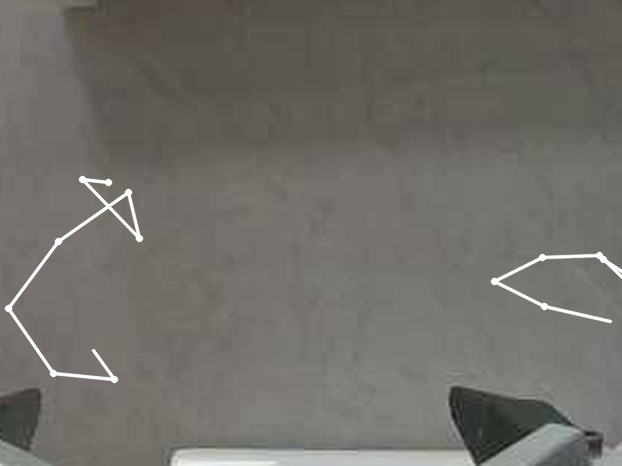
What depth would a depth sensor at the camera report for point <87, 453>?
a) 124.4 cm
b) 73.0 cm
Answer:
b
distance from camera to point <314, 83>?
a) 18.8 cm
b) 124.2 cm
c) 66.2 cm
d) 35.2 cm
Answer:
c
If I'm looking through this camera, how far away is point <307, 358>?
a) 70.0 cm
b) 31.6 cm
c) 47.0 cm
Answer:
a
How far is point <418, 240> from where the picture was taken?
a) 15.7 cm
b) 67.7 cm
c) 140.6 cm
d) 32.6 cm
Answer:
b
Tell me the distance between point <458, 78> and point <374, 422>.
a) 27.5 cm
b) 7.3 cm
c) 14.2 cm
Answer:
a
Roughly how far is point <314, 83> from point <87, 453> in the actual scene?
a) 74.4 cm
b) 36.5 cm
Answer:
b
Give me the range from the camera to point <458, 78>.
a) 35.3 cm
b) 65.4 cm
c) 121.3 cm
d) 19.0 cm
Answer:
b
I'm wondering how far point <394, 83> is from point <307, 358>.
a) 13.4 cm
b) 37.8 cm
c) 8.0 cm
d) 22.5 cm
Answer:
d
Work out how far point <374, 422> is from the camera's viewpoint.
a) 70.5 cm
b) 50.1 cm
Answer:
a
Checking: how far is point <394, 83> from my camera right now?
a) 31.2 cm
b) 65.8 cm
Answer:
b
